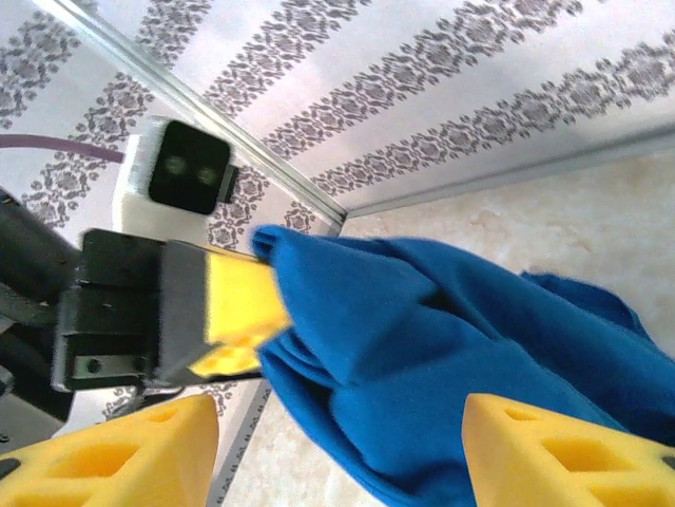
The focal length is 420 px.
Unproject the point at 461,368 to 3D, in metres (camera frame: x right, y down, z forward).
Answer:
(0.041, 0.037, 0.139)

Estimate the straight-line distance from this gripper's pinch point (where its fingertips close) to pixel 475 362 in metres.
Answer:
0.07

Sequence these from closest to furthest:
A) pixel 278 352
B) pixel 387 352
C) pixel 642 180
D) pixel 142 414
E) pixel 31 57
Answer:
1. pixel 142 414
2. pixel 387 352
3. pixel 278 352
4. pixel 642 180
5. pixel 31 57

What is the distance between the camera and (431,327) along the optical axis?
0.15m

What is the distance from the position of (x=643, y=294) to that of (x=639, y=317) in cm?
2.4

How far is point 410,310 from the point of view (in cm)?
14.7

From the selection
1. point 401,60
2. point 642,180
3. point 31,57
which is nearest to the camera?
point 642,180

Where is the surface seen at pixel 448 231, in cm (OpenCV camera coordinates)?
(17.2, -4.0, 64.2)

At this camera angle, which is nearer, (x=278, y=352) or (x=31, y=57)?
(x=278, y=352)

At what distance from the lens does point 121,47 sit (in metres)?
0.71

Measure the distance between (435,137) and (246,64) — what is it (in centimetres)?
32.1

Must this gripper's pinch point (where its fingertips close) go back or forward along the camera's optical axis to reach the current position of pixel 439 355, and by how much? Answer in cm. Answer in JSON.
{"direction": "forward", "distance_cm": 5.0}

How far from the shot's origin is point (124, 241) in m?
0.18

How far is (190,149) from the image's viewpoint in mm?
206

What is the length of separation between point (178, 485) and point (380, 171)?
74.3cm

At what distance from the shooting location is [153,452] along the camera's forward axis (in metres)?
0.07

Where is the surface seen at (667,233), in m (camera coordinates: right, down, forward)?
(0.323, -0.024, 0.402)

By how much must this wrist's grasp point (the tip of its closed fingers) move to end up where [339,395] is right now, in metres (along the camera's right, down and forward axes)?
(0.000, 0.012, 0.050)

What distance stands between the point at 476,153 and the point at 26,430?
0.62 metres

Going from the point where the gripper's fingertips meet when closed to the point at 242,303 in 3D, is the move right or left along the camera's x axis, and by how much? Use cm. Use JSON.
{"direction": "left", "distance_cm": 3.6}

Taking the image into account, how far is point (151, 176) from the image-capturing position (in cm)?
19.7

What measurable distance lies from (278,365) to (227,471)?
74.1cm

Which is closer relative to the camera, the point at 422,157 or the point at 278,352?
the point at 278,352

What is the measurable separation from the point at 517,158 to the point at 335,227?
18.21 inches

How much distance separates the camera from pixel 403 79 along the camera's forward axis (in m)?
0.57

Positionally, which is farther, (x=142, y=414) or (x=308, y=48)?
(x=308, y=48)

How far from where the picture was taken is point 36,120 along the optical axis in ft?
2.13
